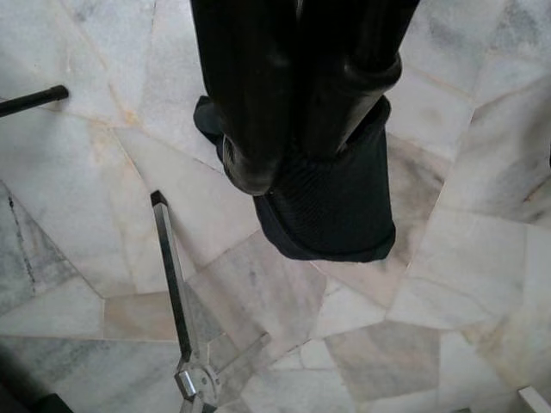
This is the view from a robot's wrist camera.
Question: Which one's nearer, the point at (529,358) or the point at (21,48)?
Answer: point at (21,48)

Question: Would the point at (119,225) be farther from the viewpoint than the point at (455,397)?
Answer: No

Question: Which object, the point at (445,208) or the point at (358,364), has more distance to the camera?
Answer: point at (358,364)

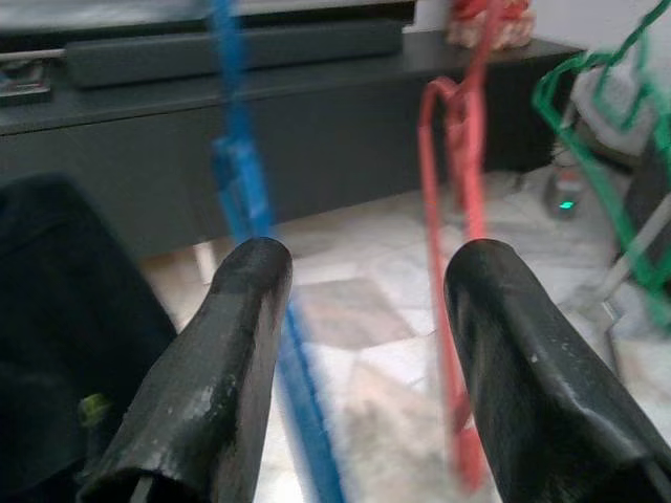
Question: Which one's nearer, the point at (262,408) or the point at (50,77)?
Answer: point at (262,408)

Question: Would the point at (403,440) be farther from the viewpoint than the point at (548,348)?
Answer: Yes

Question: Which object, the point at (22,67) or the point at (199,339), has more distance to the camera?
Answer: point at (22,67)

